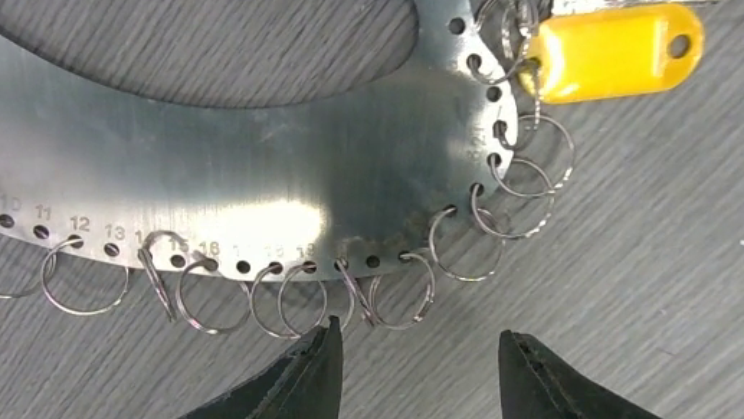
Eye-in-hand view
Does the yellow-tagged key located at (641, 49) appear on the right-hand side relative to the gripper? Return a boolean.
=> True
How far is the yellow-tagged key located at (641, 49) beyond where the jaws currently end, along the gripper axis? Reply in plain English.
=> 5.5 centimetres along the approach axis.
